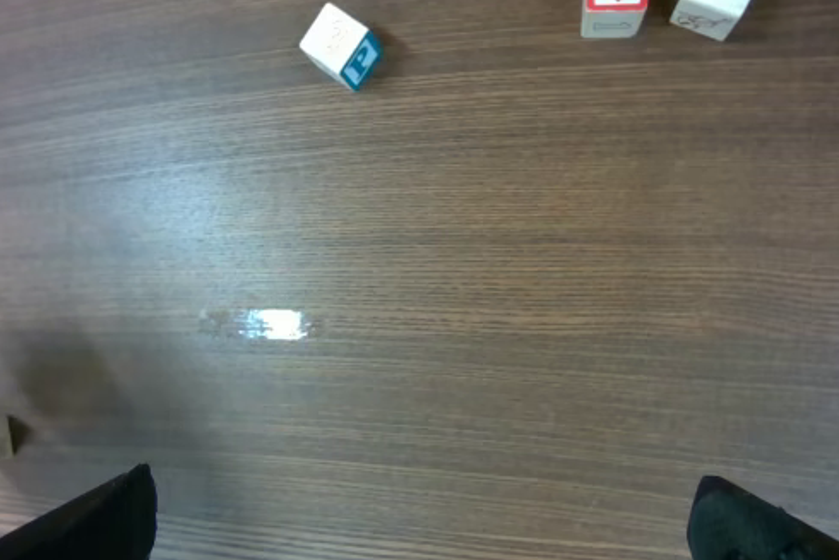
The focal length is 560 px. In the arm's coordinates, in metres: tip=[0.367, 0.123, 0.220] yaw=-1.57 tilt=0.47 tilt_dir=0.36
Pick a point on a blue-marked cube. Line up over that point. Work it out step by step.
Blue-marked cube: pixel (343, 47)
Where the gripper would land: (494, 363)
Offset right in the image ≈ -0.084 m
Offset up in the image ≈ 0.178 m
Image right, in the arm's axes = (cos(yaw), sin(yaw)) = (cos(-1.57), sin(-1.57)) = (0.001, -1.000)
Image up, in the arm's axes = (-sin(yaw), cos(yaw)) = (1.000, 0.001)
Move = offset right × image right + offset up × image up = -0.084 × (0.001, -1.000) + 0.178 × (1.000, 0.001) = (0.178, 0.084) m
Target = tip + move = (0.367, 0.123) + (0.178, 0.084) = (0.545, 0.207) m
Distance to move = √(0.178² + 0.084²) = 0.197 m
Lined up before moving (within 0.02 m)? 0.197 ≥ 0.02, so no
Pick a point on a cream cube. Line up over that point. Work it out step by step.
Cream cube: pixel (612, 17)
Where the gripper would land: (494, 363)
Offset right in the image ≈ 0.061 m
Offset up in the image ≈ 0.186 m
Image right, in the arm's axes = (cos(yaw), sin(yaw)) = (cos(-1.57), sin(-1.57)) = (0.001, -1.000)
Image up, in the arm's axes = (-sin(yaw), cos(yaw)) = (1.000, 0.001)
Move = offset right × image right + offset up × image up = 0.061 × (0.001, -1.000) + 0.186 × (1.000, 0.001) = (0.186, -0.061) m
Target = tip + move = (0.367, 0.123) + (0.186, -0.061) = (0.553, 0.062) m
Distance to move = √(0.186² + (-0.061)²) = 0.196 m
Lined up before moving (within 0.02 m)? 0.196 ≥ 0.02, so no
